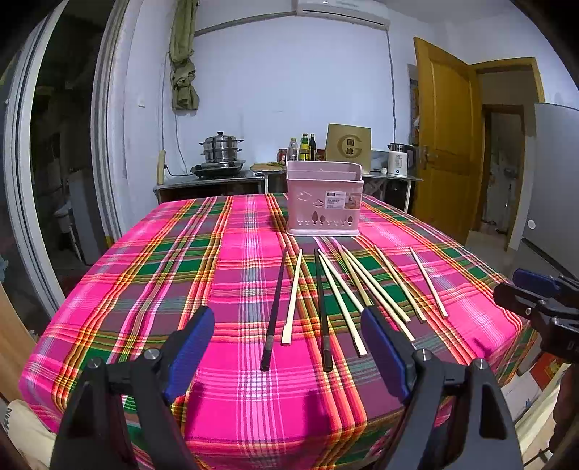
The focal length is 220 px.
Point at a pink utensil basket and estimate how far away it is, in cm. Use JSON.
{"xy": [323, 198], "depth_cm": 39.9}
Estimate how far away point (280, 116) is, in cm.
152.7
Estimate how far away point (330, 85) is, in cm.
142.1
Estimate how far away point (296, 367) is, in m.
0.172
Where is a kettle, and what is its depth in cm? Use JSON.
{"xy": [400, 159], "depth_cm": 126.6}
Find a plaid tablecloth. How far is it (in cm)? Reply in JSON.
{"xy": [181, 260], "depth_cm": 33.6}
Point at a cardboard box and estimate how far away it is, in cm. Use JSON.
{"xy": [348, 146], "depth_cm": 123.9}
